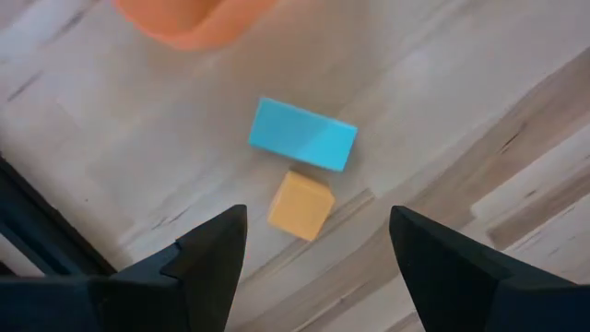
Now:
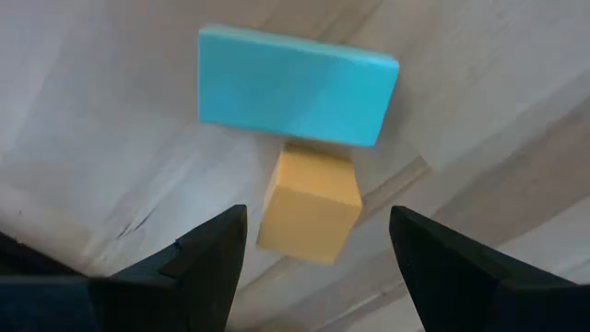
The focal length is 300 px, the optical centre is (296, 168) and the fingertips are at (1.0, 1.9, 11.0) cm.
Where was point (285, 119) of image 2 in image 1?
[295, 148]
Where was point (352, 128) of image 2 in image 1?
[331, 159]
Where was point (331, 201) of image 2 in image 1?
[317, 195]
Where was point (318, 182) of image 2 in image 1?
[309, 186]
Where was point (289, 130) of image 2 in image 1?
[295, 155]
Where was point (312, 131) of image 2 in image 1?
[309, 157]
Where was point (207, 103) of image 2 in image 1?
[256, 134]
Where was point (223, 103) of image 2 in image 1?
[264, 135]
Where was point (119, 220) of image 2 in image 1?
[159, 214]
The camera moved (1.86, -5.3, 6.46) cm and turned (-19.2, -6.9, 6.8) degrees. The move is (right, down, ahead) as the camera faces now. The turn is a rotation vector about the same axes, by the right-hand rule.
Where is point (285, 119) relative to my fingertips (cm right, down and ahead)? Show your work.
Same point in image 1: (295, 148)
Lens distortion: small
Without the rotation = (295, 148) rotated by (19.2, 6.9, -6.8) degrees = (324, 38)
Parallax in y = 38 − 119 = -81 px
Pixels from centre = 38 − 168 = -130 px
Depth = (focal length × move down − pixels from centre × move ahead) ÷ parallax = (300 × (-5.3) − (-130) × 6.46) ÷ (-81) = (-1590 − (-839.8)) ÷ (-81) = -750.2 ÷ (-81) = 9.3 cm
Right of the camera = (x − centre x) × depth ÷ focal length = (285 − 296) × 9.3 ÷ 300 = -0.3 cm
Down from the camera = (y − centre y) × depth ÷ focal length = (119 − 168) × 9.3 ÷ 300 = -1.5 cm
Offset = (right, down, depth) − fingertips = (-0.3, -1.5, 9.3) − (1.0, 1.9, 11.0) = (-1.3, -3.4, -1.7) cm
Would the fingertips close on that exact spot? no
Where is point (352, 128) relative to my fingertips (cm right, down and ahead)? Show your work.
Same point in image 1: (331, 159)
Lens distortion: small
Without the rotation = (331, 159) rotated by (19.2, 6.9, -6.8) degrees = (365, 45)
Parallax in y = 45 − 128 = -83 px
Pixels from centre = 45 − 168 = -123 px
Depth = (focal length × move down − pixels from centre × move ahead) ÷ parallax = (300 × (-5.3) − (-123) × 6.46) ÷ (-83) = (-1590 − (-794.58)) ÷ (-83) = -795.42 ÷ (-83) = 9.6 cm
Right of the camera = (x − centre x) × depth ÷ focal length = (352 − 296) × 9.6 ÷ 300 = 1.8 cm
Down from the camera = (y − centre y) × depth ÷ focal length = (128 − 168) × 9.6 ÷ 300 = -1.3 cm
Offset = (right, down, depth) − fingertips = (1.8, -1.3, 9.6) − (1.0, 1.9, 11.0) = (0.8, -3.2, -1.4) cm
Would the fingertips close on that exact spot? no
